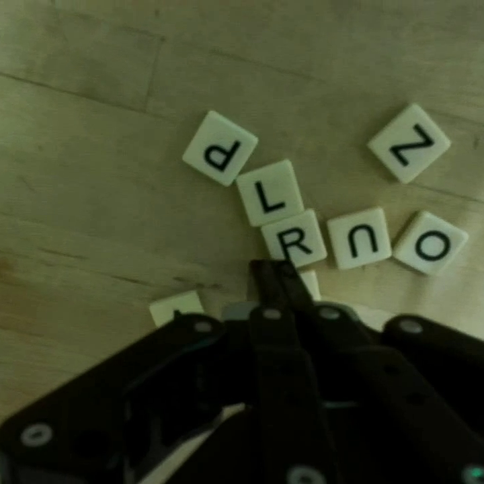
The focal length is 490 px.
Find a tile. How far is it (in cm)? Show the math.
Position in the image: (410, 142)
Edge pixels: (390, 122), (429, 165)
Size in pixels = √((429 - 390)² + (165 - 122)²) = 58 px
True size ≈ 1.9 cm
Depth = focal length · true size / size in pixels = 490 · 1.9 / 58 = 16.1 cm
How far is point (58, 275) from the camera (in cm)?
18.4
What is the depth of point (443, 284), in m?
0.177
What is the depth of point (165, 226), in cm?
17.5
